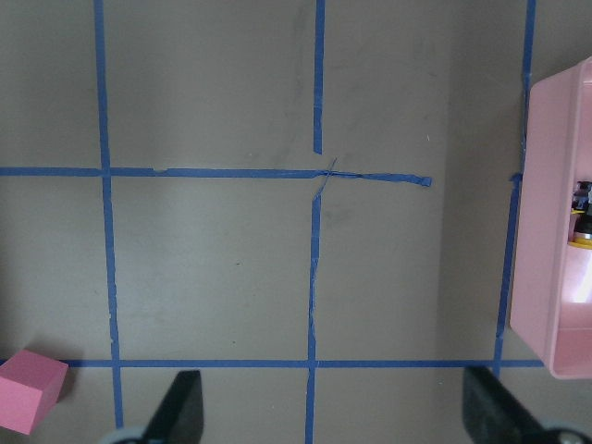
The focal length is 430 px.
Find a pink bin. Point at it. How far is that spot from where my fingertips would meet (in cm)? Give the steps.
Where the fingertips would meet: pixel (329, 376), depth ≈ 16.0 cm
Pink bin: pixel (551, 295), depth ≈ 44.0 cm
Forward = object depth − fingertip depth = 44.0 − 16.0 = 28.0 cm
Right of the fingertips ≈ 24.8 cm
Down from the fingertips ≈ 1.8 cm
Distance = √(forward² + right² + down²) = √(28.0² + 24.8² + 1.8²) = 37.4 cm
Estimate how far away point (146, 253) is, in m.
0.515
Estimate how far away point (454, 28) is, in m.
0.480
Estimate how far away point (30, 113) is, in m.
0.484
